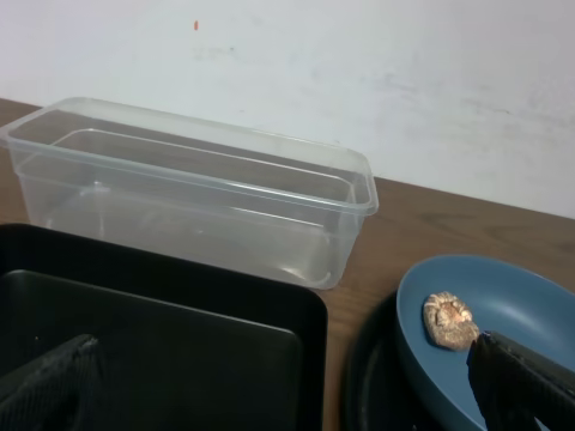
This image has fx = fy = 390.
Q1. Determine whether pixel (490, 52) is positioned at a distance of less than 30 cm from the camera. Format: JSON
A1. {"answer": false}

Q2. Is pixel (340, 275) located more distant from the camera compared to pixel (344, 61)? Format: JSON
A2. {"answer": false}

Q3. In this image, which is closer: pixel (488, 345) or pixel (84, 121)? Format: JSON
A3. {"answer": "pixel (488, 345)"}

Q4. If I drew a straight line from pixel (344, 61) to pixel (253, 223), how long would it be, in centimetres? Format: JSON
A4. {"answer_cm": 32.5}

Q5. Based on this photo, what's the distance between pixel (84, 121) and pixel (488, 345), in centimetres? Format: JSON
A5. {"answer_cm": 44.1}

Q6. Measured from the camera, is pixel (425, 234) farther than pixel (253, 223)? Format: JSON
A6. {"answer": true}

